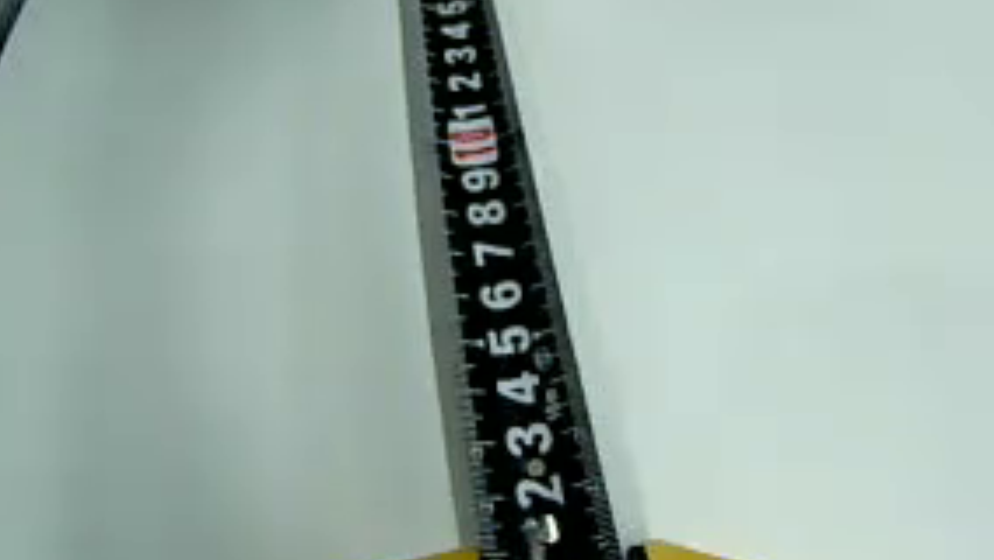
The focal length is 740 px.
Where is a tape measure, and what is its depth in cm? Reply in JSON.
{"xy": [526, 463], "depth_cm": 12.6}
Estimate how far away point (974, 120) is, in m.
0.173
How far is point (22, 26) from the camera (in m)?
0.229
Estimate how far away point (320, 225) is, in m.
0.167
